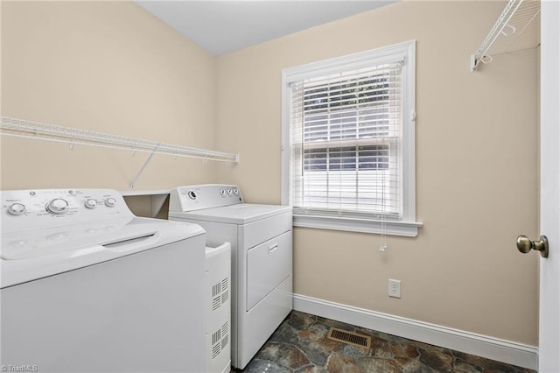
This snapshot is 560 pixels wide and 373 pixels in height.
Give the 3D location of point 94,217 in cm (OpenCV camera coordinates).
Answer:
(-90, 15, 120)

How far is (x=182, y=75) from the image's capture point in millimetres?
2168

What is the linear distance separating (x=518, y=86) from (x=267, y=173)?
181 centimetres

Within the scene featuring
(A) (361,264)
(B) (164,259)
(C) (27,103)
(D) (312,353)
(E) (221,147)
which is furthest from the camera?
(E) (221,147)

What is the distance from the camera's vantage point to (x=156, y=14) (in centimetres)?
190

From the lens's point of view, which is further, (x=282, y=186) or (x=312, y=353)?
(x=282, y=186)

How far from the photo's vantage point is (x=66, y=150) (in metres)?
1.43

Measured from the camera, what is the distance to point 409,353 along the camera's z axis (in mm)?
1620

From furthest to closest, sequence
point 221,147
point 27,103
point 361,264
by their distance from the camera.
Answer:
point 221,147 > point 361,264 > point 27,103

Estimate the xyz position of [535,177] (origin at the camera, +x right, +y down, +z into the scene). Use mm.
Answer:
(1507, -54, 1453)

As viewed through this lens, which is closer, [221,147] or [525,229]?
[525,229]

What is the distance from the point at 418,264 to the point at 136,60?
8.23 ft

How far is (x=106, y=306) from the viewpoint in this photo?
2.48 ft

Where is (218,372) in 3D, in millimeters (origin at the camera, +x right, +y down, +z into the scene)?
(-338, 1018, 1347)

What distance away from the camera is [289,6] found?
1.84m

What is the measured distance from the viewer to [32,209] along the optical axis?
103cm

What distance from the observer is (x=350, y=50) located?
194 centimetres

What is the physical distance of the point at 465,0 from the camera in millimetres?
1579

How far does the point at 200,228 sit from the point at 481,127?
179 centimetres

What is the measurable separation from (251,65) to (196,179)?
47.7 inches

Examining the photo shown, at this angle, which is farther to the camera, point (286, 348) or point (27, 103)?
point (286, 348)

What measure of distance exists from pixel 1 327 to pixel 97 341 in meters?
0.25

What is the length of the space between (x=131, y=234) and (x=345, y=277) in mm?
1609
